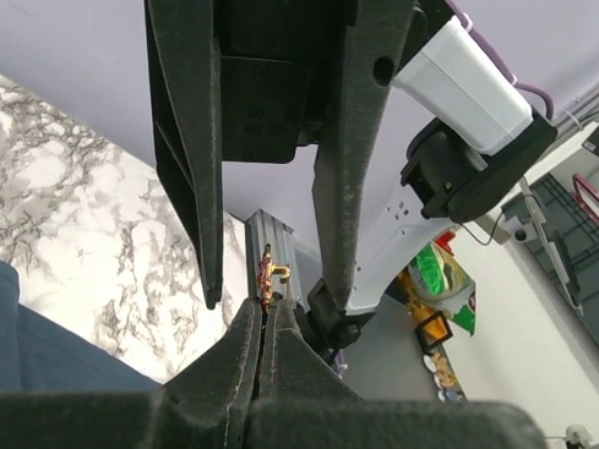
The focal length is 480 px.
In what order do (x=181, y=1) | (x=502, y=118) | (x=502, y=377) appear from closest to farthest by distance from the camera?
(x=181, y=1) → (x=502, y=118) → (x=502, y=377)

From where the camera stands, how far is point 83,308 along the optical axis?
0.504 metres

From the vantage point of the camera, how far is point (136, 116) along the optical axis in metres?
0.772

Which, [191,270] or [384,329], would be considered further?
[384,329]

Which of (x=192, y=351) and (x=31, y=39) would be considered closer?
(x=192, y=351)

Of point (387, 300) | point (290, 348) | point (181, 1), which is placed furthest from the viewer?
point (387, 300)

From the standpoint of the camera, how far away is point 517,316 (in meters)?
2.512

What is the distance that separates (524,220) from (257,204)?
1.895 ft

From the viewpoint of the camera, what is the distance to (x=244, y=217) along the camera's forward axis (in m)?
0.938

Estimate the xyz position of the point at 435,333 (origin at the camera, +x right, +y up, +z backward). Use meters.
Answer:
(0.317, -0.256, -1.116)

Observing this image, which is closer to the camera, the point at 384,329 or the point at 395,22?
the point at 395,22

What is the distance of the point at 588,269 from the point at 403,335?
1.824 metres

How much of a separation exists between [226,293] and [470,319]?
0.667 metres

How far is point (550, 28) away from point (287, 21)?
0.743 meters

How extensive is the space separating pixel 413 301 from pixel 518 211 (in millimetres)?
310

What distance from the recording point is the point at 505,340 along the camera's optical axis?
8.122 ft

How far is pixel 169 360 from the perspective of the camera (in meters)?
0.543

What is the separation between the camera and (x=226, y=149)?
0.208 metres

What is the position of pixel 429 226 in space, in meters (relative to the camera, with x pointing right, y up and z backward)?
(0.138, -0.003, -0.515)

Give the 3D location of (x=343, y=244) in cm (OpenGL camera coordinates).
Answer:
(1.5, -0.7, -16.1)

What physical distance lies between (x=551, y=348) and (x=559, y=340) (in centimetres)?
5.0

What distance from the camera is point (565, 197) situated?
106.30 inches

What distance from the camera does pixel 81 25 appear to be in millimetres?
681
